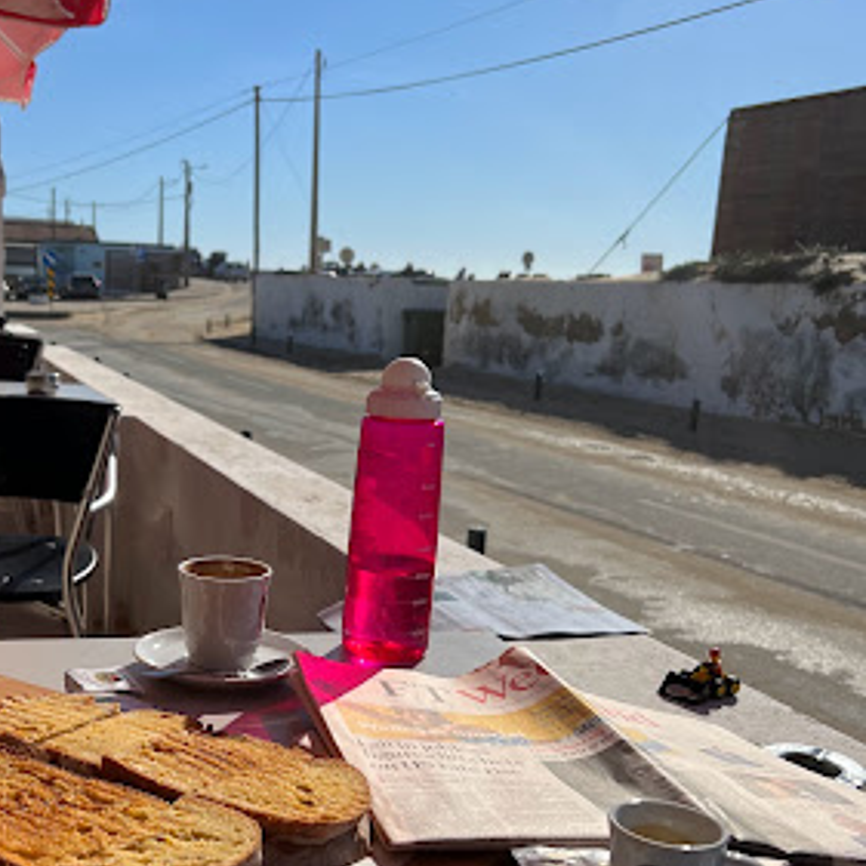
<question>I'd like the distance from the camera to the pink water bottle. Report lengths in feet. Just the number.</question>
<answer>4.0</answer>
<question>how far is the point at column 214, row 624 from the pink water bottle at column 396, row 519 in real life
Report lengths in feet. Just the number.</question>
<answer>0.6</answer>
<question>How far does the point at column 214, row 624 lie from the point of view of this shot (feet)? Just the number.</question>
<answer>3.6</answer>
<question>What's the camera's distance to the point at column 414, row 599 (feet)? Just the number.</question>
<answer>4.0</answer>
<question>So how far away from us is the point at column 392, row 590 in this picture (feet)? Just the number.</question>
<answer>4.0</answer>
